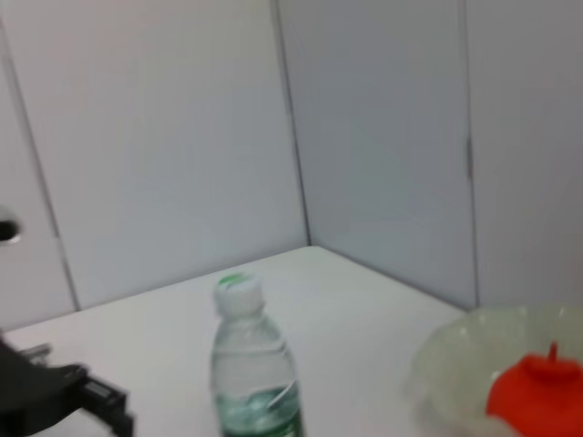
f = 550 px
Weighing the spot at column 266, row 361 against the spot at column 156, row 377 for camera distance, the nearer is the spot at column 266, row 361.
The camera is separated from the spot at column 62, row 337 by 73.8 centimeters.
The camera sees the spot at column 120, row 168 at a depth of 81.3 centimeters.
